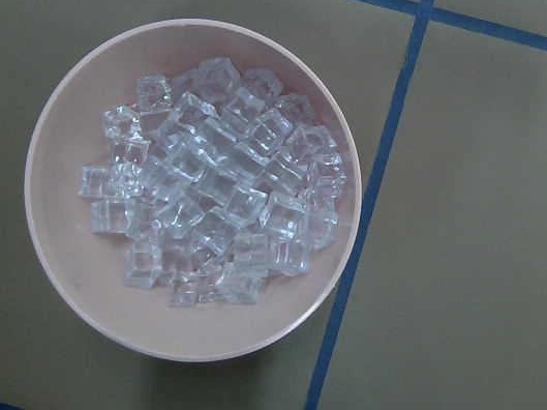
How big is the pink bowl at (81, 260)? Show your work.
True size ~ 20.0 cm
Opposite edges: (117, 341), (268, 39)
Size in pixels = sqrt((268 - 117)**2 + (341 - 39)**2) = 338 px
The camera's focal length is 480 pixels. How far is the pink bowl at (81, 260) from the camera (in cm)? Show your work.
Distance = focal length * true size / size in pixels = 480 * 20.0 / 338 = 28.4 cm
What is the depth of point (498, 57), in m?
0.36
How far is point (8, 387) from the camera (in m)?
0.39
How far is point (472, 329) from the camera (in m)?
0.37
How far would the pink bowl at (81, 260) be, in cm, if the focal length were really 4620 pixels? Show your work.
Distance = focal length * true size / size in pixels = 4620 * 20.0 / 338 = 273.4 cm
